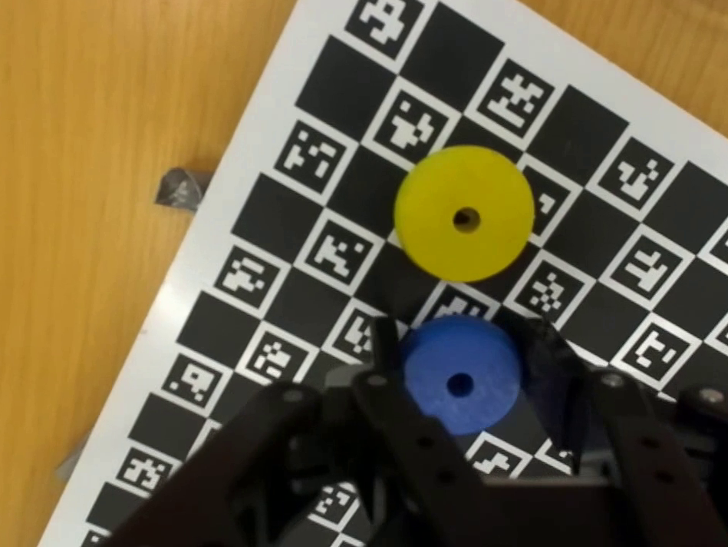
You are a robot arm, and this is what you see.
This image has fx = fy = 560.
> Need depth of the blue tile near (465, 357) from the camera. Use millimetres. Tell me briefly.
Roughly 162 millimetres from the viewpoint.
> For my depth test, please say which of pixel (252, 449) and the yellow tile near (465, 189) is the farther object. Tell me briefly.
The yellow tile near (465, 189), by depth.
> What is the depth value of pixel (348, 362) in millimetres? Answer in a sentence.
I'd estimate 175 millimetres.
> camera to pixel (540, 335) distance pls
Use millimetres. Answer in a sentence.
It's about 153 millimetres away.
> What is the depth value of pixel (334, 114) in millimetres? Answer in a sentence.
It's about 150 millimetres away.
